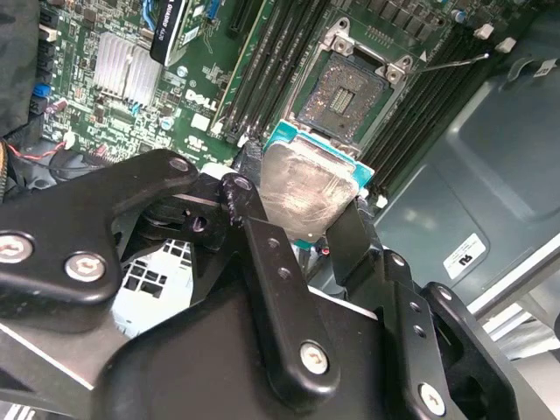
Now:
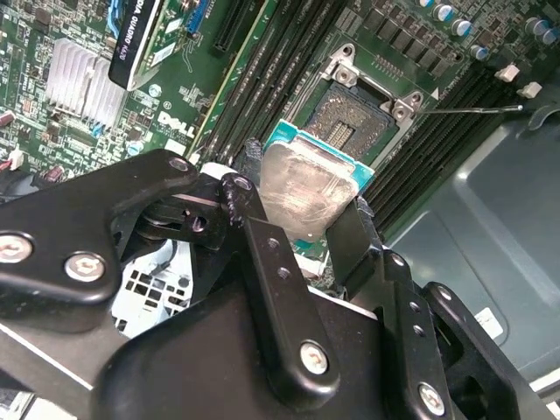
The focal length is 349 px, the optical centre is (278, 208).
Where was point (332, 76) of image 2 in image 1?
[331, 47]
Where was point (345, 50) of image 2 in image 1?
[341, 23]
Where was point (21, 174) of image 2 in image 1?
[73, 153]
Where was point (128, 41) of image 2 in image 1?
[165, 25]
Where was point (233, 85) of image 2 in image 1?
[247, 60]
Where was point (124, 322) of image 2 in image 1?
[164, 277]
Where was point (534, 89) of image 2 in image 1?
[509, 44]
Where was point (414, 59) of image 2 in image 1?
[402, 27]
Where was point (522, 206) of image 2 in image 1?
[503, 146]
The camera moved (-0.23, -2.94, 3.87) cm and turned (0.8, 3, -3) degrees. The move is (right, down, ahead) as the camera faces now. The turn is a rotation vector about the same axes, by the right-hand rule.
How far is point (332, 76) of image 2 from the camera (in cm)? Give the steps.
Match in image 1: (331, 47)
Lens distortion: small
With the camera's turn undone = (331, 47) rotated by (-0.8, -3, 3) degrees = (320, 56)
Disparity in y = 56 - 76 = -20 px
Pixels from centre = 56 - 208 = -152 px
Depth = (focal length × move down - pixels from centre × move ahead) / disparity = (349 × (-2.94) - (-152) × 3.87) / (-20) = (-1026.06 - (-588.24)) / (-20) = -437.82 / (-20) = 21.9 cm
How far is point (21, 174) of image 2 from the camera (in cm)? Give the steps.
Match in image 1: (73, 153)
Lens distortion: small
With the camera's turn undone = (73, 153) rotated by (-0.8, -3, 3) degrees = (51, 145)
Disparity in x = 51 - 21 = 30 px
Pixels from centre = 51 - 278 = -227 px
Depth = (focal length × move right - pixels from centre × move ahead) / disparity = (349 × (-0.23) - (-227) × 3.87) / 30 = (-80.27 - (-878.49)) / 30 = 798.22 / 30 = 26.6 cm
